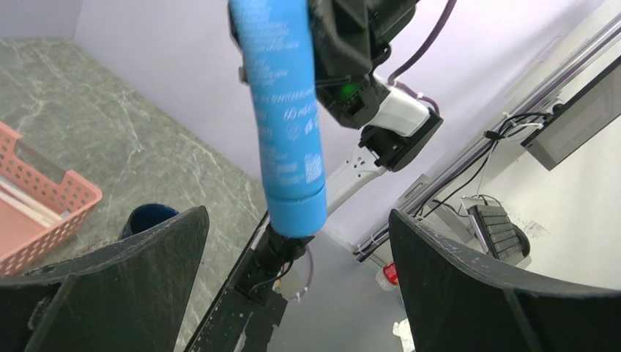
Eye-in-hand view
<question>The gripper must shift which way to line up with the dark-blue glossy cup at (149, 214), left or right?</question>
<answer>left</answer>
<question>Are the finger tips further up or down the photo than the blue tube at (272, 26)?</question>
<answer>down</answer>
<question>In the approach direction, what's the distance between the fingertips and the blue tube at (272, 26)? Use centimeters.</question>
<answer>2.0 cm</answer>
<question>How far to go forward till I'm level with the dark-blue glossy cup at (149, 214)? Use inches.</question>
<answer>7.0 in</answer>
